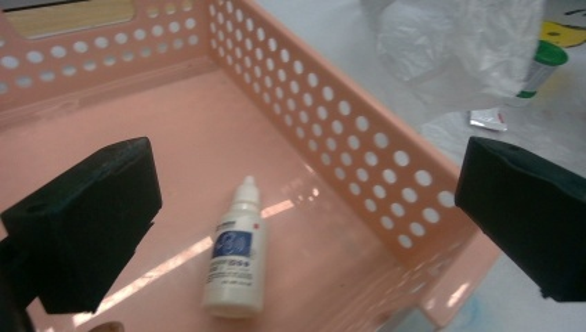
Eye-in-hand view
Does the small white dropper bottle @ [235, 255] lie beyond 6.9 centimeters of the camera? Yep.
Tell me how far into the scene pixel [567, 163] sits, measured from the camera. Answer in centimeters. It's roughly 26.7 centimeters from the lens.
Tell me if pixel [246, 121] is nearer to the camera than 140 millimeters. Nope.
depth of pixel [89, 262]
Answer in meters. 0.058 meters or so.
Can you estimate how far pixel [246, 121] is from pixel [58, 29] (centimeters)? Roughly 25.0 centimeters in a straight line.
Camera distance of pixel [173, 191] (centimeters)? About 20.7 centimeters from the camera.
